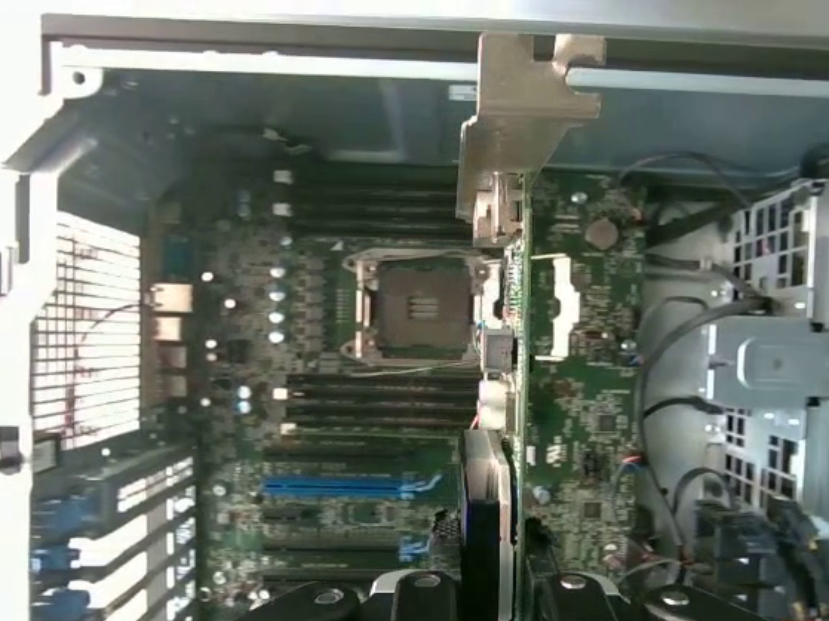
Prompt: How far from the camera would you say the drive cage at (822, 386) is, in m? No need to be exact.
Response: about 0.31 m

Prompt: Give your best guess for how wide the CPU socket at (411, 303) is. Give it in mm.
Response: about 79 mm

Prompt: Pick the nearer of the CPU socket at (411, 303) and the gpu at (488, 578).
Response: the gpu

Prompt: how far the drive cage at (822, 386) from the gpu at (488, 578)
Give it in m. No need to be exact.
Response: about 0.26 m

